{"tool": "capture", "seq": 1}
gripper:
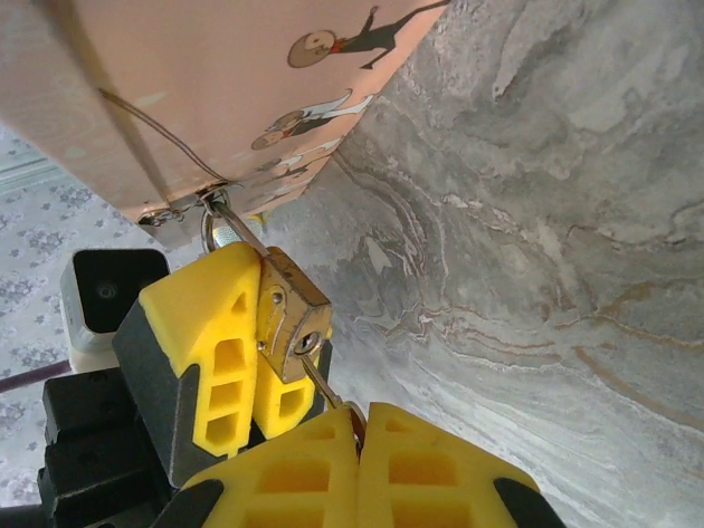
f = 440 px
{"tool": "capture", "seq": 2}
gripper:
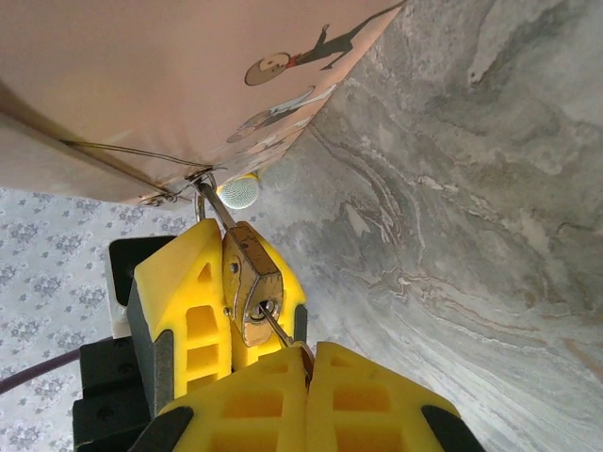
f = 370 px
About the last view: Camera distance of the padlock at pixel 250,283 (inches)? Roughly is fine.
4 inches.
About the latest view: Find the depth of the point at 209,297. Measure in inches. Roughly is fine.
5 inches.
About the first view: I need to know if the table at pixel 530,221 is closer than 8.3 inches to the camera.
Yes.
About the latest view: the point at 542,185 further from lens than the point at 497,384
No.
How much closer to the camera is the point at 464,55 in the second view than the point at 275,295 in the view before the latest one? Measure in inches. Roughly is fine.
2 inches.
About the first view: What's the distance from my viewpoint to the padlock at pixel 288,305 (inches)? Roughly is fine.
5 inches.
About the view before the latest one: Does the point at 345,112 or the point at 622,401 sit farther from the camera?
The point at 345,112.
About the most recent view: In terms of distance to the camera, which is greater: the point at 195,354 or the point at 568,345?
The point at 195,354.
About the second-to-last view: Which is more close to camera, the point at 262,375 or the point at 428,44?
The point at 428,44.
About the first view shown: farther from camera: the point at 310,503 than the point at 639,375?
No.
